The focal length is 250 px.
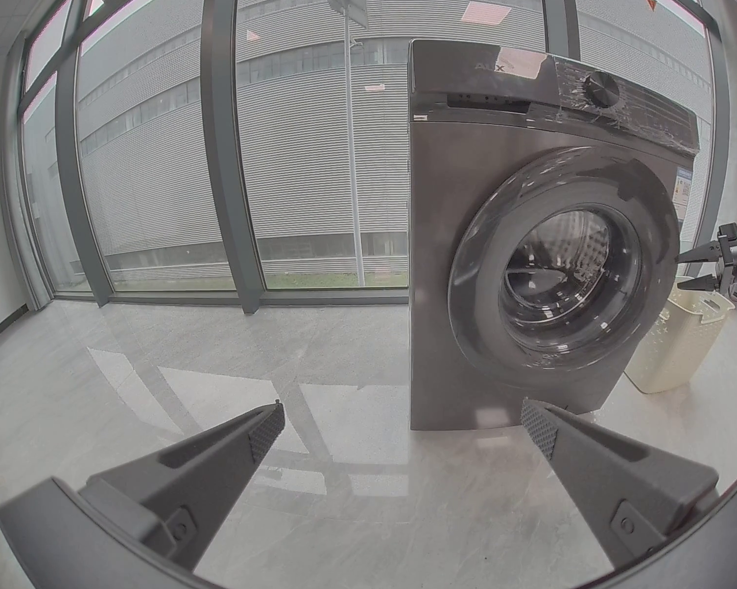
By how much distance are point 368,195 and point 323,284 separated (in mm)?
515

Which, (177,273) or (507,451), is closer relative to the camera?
(507,451)

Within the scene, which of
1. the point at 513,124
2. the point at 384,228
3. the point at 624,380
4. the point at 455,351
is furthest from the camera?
the point at 384,228

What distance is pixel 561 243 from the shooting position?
39.3 cm

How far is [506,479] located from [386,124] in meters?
1.263

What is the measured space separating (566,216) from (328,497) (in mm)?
774

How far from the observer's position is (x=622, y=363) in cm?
45.7

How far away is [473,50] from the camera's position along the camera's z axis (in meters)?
0.233

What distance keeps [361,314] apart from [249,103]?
110.1 centimetres

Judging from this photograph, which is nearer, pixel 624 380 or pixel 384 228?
pixel 624 380

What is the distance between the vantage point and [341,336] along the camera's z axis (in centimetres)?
106.6

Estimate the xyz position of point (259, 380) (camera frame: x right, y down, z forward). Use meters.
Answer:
(-0.393, 0.310, 0.866)

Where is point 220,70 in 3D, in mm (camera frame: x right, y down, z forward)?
(-663, -926, 767)

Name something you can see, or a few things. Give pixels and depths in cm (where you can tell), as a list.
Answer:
- machine [478, 296]: 37.9 cm
- basket [678, 349]

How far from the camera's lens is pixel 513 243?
35.5 centimetres

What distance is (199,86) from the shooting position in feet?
2.777

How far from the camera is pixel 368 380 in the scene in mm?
838

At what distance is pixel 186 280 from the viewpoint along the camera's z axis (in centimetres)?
141.6
